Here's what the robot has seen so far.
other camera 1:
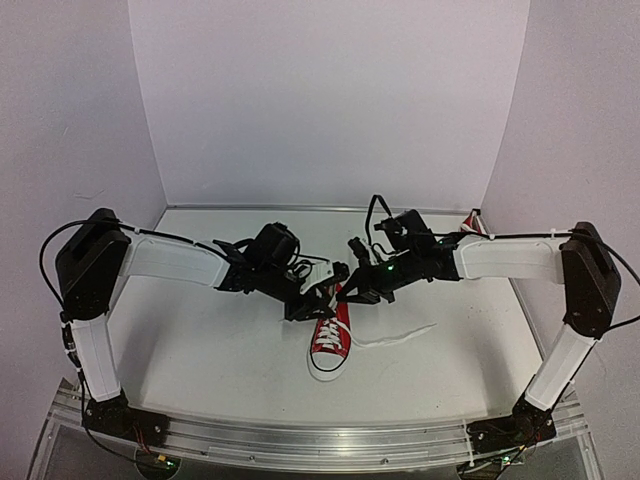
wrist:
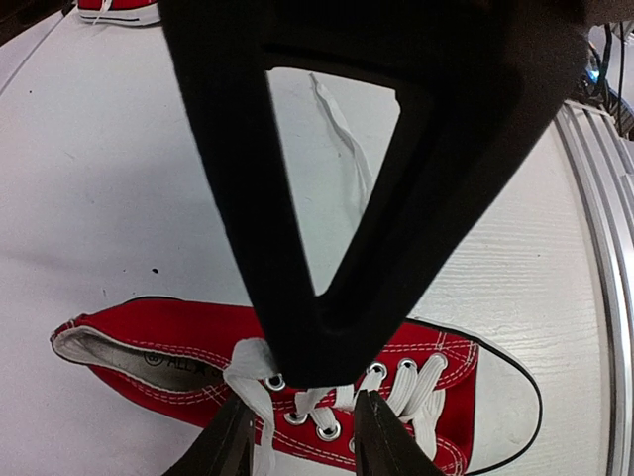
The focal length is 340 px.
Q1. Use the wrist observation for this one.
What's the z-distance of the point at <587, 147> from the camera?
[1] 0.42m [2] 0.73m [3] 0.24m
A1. 3

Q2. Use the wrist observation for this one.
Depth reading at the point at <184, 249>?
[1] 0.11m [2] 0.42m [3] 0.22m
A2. 3

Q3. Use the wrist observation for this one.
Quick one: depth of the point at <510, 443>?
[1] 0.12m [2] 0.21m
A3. 1

